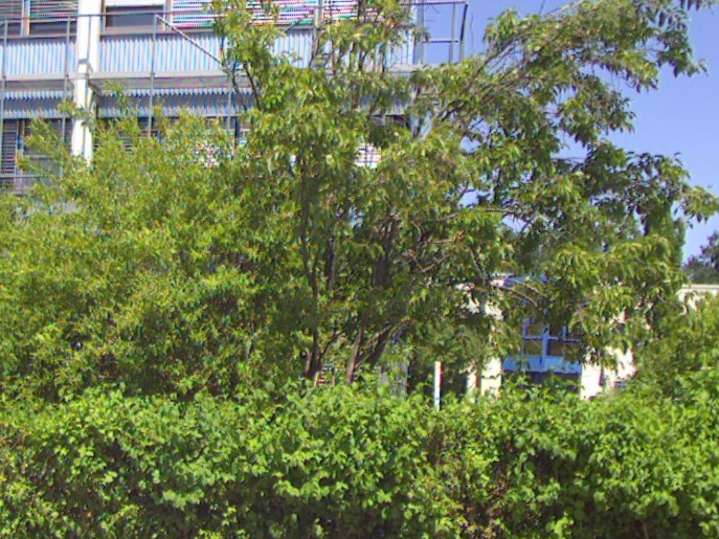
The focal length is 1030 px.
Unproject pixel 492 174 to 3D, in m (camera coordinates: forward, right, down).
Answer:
(11.42, 1.33, -0.94)

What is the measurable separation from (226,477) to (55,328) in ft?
9.08

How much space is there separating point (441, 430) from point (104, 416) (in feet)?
8.87

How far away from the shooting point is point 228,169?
31.8 feet

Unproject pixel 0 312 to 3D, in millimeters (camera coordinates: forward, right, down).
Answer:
(10976, -3960, 425)

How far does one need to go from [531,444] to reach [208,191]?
12.1ft

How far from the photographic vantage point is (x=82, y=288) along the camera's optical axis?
8388 mm

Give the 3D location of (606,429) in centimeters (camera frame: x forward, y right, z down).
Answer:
(778, 173, 112)

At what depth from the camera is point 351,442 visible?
7.88m

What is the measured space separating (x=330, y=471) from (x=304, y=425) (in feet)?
1.34

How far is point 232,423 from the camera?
813 cm

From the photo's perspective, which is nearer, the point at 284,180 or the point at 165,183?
the point at 284,180

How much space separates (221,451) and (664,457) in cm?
322

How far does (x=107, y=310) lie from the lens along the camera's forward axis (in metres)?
8.66

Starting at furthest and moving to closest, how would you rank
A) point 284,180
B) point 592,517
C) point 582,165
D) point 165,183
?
point 582,165 → point 165,183 → point 284,180 → point 592,517

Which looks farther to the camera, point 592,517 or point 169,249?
point 169,249

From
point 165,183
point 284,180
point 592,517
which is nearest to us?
point 592,517

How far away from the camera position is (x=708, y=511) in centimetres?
778

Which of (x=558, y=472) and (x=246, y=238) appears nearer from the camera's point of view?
(x=558, y=472)

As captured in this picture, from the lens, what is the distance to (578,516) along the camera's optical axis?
8.02 m

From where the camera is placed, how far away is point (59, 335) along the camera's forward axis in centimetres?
906

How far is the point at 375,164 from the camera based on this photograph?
8754 millimetres

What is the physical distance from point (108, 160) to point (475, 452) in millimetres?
4066
